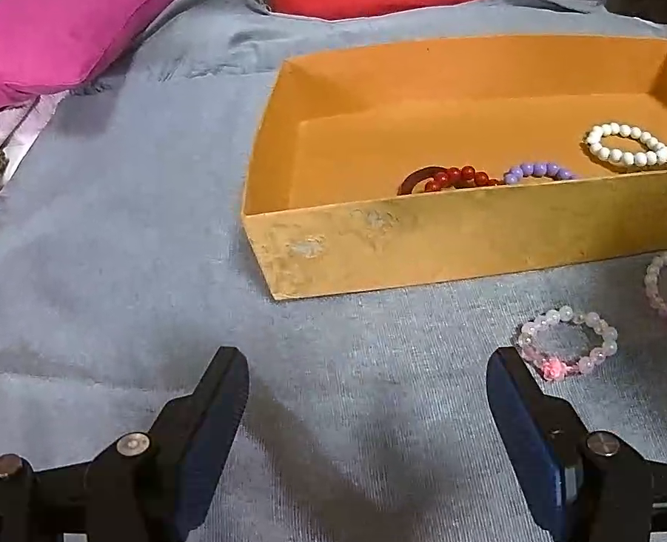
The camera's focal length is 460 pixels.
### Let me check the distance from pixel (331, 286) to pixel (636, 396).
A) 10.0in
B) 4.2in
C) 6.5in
C)

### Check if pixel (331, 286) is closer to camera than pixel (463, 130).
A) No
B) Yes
B)

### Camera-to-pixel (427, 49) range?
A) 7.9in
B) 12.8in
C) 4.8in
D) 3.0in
B)

